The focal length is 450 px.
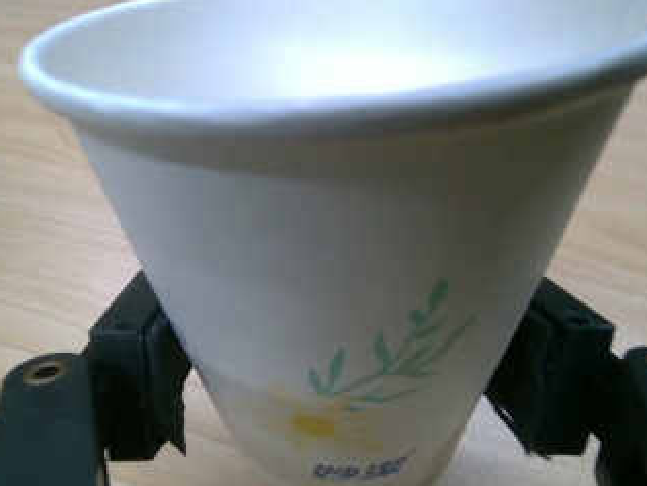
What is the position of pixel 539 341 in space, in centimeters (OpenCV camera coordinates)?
(3.5, 1.6, 7.5)

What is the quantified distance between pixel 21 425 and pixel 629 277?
0.193m

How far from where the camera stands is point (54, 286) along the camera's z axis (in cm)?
17.0

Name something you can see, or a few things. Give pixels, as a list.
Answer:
- white paper cup [351, 253]

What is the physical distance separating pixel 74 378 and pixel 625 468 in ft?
0.261

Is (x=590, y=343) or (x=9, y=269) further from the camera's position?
(x=9, y=269)

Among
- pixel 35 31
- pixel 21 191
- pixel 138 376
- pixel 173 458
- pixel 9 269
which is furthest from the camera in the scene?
pixel 35 31

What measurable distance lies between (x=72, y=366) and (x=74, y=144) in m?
0.201

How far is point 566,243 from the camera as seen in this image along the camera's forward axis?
0.600 feet

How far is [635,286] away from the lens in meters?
0.171

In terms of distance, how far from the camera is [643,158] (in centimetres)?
21.3

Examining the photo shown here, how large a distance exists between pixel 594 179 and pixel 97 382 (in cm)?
21.4

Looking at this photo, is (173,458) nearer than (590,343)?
No

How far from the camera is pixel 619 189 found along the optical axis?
201mm

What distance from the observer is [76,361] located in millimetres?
64

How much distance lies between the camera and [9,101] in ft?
0.828

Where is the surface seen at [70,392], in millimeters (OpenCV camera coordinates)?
(-35, 20, 58)

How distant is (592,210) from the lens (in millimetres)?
194
